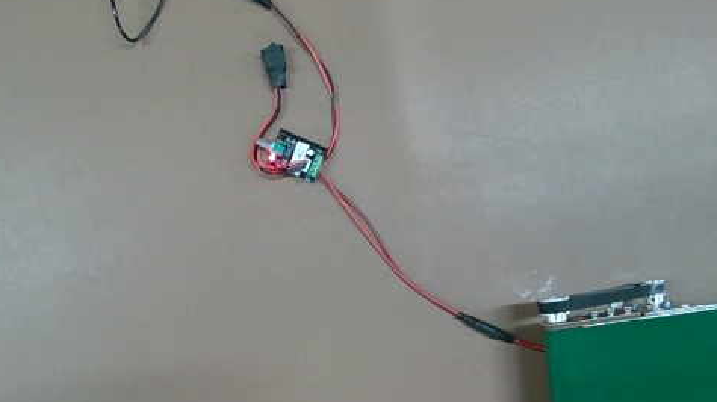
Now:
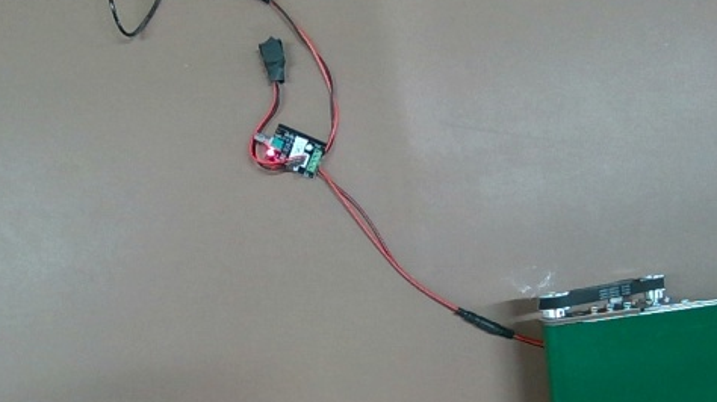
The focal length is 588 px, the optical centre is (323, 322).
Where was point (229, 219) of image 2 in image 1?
[230, 224]
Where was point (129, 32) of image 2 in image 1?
[131, 38]
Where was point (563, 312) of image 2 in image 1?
[564, 316]
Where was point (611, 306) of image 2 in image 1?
[612, 310]
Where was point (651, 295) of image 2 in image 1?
[651, 300]
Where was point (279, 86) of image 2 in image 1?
[280, 92]
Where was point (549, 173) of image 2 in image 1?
[550, 177]
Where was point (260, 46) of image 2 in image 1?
[262, 51]
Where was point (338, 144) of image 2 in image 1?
[339, 149]
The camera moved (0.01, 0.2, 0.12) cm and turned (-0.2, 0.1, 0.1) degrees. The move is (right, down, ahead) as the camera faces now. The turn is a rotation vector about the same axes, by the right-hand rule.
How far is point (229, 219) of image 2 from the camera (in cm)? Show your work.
In image 1: (230, 224)
Lens distortion: small
With the camera's turn undone = (230, 224) rotated by (0.2, -0.1, -0.1) degrees = (229, 222)
Disparity in y = 222 − 219 = 3 px, too small to triangulate
Estimated depth ≈ 56.3 cm
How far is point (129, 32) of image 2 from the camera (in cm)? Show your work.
In image 1: (131, 38)
Lens distortion: small
With the camera's turn undone = (131, 38) rotated by (0.2, -0.1, -0.1) degrees = (129, 36)
Disparity in y = 36 − 32 = 4 px, too small to triangulate
Estimated depth ≈ 54.3 cm
